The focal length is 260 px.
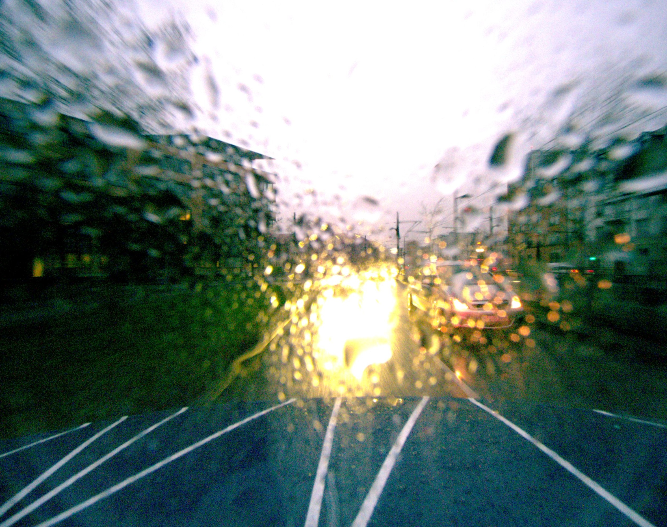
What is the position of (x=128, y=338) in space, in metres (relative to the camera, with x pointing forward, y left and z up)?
(5.76, 4.49, -1.65)

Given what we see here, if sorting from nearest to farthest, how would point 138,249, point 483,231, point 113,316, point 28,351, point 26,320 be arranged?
point 28,351, point 113,316, point 26,320, point 138,249, point 483,231

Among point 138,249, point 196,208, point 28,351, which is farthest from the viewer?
point 196,208

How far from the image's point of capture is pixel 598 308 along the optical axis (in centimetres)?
509

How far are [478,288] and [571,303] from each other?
3.00m

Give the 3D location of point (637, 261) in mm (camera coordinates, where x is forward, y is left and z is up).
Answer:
(31865, -39061, 305)

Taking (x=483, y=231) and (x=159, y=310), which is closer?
(x=159, y=310)

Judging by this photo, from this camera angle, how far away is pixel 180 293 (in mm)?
14559

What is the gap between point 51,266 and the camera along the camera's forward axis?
29.7 m

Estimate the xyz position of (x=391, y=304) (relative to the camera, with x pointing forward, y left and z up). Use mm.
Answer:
(10699, -2459, -1711)

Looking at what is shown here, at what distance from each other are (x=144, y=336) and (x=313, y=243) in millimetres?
36702

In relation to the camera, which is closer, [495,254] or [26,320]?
[26,320]

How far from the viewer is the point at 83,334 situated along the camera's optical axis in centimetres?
572

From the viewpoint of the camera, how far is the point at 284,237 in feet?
101

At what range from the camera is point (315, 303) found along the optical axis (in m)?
11.7

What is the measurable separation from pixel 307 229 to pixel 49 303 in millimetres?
35896

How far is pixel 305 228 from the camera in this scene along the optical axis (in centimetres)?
4487

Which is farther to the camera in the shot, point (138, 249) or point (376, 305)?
point (138, 249)

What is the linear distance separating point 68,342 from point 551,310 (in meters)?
11.0

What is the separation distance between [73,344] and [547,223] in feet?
200

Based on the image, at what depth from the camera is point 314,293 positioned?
1478 centimetres

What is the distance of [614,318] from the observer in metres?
4.97

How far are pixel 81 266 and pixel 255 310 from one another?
116 ft
